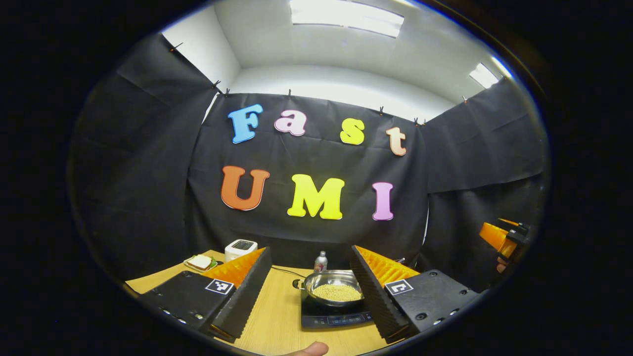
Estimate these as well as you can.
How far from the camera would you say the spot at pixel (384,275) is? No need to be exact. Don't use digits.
Three inches
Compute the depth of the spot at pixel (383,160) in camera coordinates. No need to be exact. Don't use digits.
Forty-two inches
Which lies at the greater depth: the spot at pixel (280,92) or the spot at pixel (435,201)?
The spot at pixel (280,92)
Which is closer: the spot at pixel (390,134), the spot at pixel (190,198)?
The spot at pixel (190,198)
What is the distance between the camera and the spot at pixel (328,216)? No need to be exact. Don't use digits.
Thirty-eight inches
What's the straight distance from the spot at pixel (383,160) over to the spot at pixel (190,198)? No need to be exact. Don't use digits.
Fifty-four inches
